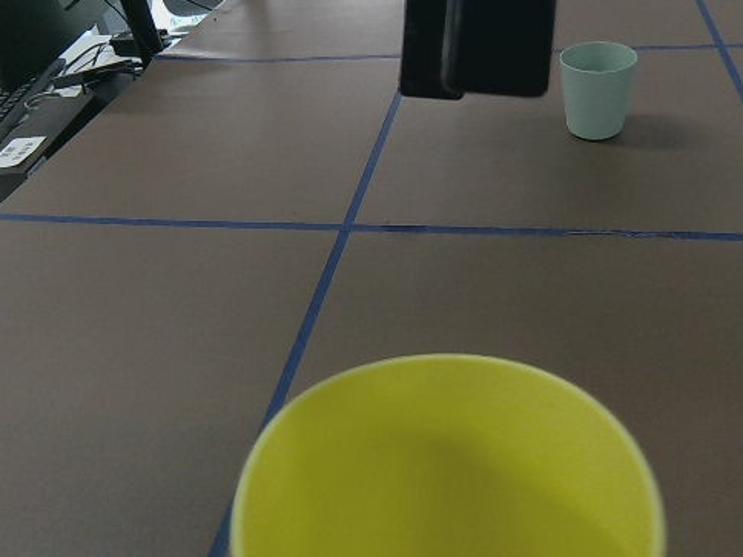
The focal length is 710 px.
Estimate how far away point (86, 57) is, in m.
1.273
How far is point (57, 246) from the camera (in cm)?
69.7
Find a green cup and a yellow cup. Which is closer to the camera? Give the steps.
Green cup: at (597, 69), depth ≈ 76.7 cm
Yellow cup: at (427, 458), depth ≈ 16.4 cm
Depths: 16.4 < 76.7
Closer to the camera: yellow cup
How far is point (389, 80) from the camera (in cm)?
93.3
